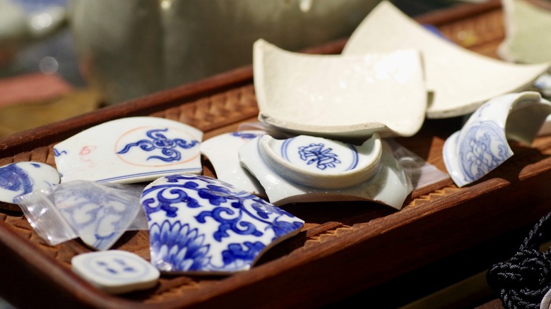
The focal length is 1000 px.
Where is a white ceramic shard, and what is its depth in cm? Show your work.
Pixel: (363, 189)
Edges: (241, 164), (411, 183)
Span in pixels = √((411 - 241)² + (183 - 164)²) = 171 px
Real span ≈ 7.8 cm
Distance = focal length · real span / span in pixels = 1000 · 7.8 / 171 = 45.6 cm
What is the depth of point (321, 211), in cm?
45.8
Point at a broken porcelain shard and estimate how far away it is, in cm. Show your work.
Pixel: (339, 93)
Edges: (254, 86), (427, 99)
Span in pixels = √((427 - 254)² + (99 - 86)²) = 173 px
Real span ≈ 9.1 cm
Distance = focal length · real span / span in pixels = 1000 · 9.1 / 173 = 52.6 cm
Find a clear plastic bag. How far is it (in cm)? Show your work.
Pixel: (84, 212)
Edges: (23, 212), (143, 211)
Span in pixels = √((143 - 23)² + (212 - 211)²) = 120 px
Real span ≈ 5.2 cm
Distance = focal length · real span / span in pixels = 1000 · 5.2 / 120 = 43.3 cm
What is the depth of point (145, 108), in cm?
51.2
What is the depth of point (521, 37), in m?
0.606
